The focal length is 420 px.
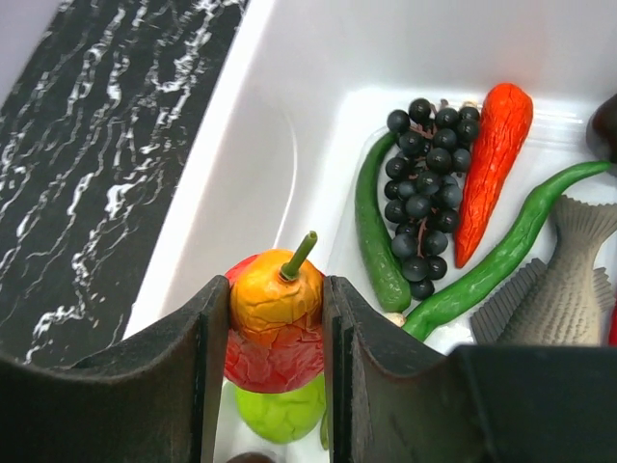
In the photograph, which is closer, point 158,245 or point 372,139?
point 158,245

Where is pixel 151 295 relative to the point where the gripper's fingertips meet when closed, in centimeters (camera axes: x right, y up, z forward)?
(-7.5, -1.6, 7.7)

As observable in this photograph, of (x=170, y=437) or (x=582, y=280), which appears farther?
(x=582, y=280)

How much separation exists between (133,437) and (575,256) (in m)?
0.30

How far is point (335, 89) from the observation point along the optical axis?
360mm

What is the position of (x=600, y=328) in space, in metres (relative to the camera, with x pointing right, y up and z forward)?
(0.184, -0.061, 0.264)

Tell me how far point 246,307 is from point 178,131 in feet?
1.18

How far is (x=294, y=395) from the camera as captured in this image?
0.881 feet

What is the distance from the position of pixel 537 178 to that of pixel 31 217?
1.690 feet

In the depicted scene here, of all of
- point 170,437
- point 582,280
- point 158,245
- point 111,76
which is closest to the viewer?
point 170,437

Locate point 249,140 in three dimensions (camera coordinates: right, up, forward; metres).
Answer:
(-0.038, 0.058, 0.268)

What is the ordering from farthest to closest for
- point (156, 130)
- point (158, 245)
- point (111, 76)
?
point (111, 76) → point (156, 130) → point (158, 245)

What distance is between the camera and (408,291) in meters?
0.30

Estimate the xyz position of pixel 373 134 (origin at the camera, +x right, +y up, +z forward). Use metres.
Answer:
(0.057, 0.085, 0.369)

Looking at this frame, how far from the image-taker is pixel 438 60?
32.7 cm

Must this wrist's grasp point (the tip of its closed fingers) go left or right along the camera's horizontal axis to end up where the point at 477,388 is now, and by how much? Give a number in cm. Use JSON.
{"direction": "right", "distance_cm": 2.5}

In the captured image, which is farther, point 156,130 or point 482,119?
point 156,130

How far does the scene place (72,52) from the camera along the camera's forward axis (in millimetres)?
531

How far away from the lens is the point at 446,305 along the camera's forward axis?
0.972 feet

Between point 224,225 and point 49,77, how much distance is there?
436 mm

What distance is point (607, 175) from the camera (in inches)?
11.96

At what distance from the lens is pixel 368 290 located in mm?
333

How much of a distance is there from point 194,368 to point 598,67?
13.09 inches

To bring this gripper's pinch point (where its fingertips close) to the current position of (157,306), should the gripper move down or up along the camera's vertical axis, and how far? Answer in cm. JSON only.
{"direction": "down", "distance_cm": 2.2}

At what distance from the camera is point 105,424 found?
0.05m

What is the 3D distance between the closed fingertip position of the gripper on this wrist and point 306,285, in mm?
19

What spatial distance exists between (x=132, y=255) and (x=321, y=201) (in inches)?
7.88
